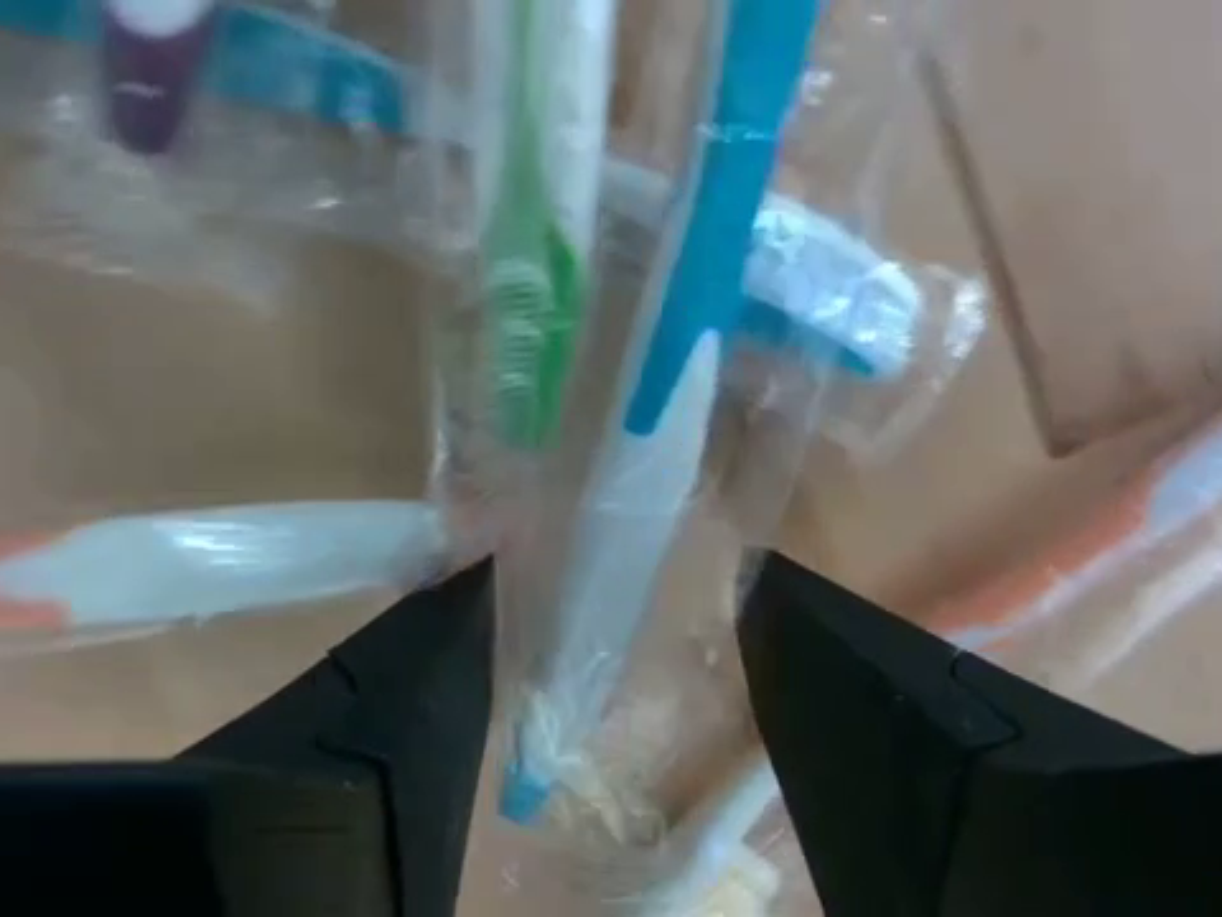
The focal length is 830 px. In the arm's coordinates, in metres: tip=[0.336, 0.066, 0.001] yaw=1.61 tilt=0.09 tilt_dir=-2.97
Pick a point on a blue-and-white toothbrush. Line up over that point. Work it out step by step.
Blue-and-white toothbrush: at (650, 485)
Spot straight below the gripper: (636, 592)
Gap right in the image ≈ 0.001 m
Gap up in the image ≈ 0.019 m
Image right, in the arm's axes = (cos(yaw), sin(yaw)) = (cos(1.61), sin(1.61)) = (-0.039, 0.999)
Image up, in the arm's axes = (-sin(yaw), cos(yaw)) = (-0.999, -0.039)
Move = gap right * image right + gap up * image up = 0.001 * (-0.039, 0.999) + 0.019 * (-0.999, -0.039) = (-0.019, 0.000) m
Goal = tip + move = (0.336, 0.066) + (-0.019, 0.000) = (0.317, 0.066) m
Distance to move = sqrt((-0.019)^2 + 0.000^2) = 0.019 m
Lined up before the move (within 0.02 m)? 0.019 < 0.02, so yes
